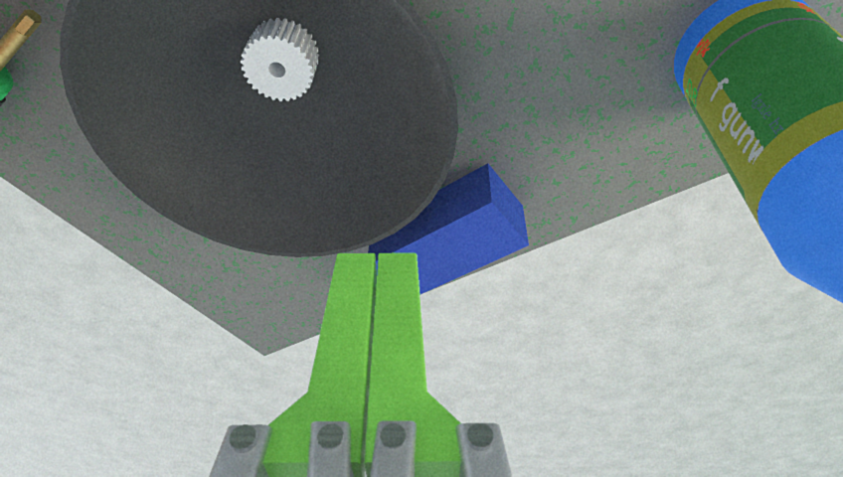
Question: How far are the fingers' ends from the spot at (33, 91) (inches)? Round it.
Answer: Looks like 10 inches.

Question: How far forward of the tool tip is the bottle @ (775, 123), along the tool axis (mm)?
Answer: The bottle @ (775, 123): 74 millimetres.

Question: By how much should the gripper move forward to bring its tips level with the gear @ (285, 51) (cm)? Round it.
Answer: 14 centimetres more.

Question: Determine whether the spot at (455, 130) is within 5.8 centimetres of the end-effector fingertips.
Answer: no

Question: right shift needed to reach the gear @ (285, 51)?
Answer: no

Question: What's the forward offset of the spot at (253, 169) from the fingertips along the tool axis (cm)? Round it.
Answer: Still 16 centimetres.

